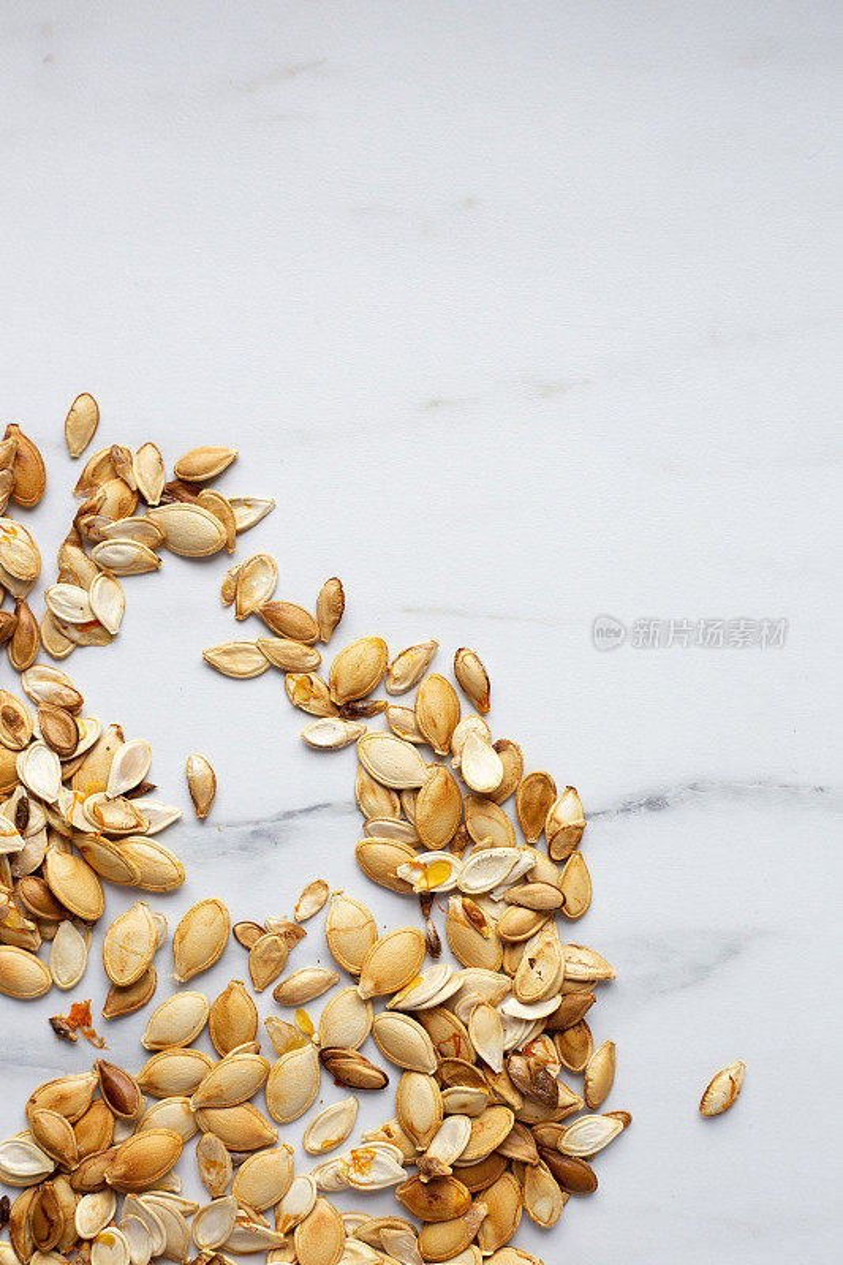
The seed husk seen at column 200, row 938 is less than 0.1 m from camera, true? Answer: No.
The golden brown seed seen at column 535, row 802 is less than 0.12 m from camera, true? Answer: No.
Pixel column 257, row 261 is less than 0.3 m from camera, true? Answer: Yes.
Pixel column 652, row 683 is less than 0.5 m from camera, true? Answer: Yes.
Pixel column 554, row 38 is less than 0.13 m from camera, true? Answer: No.
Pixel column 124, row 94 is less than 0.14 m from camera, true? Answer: No.
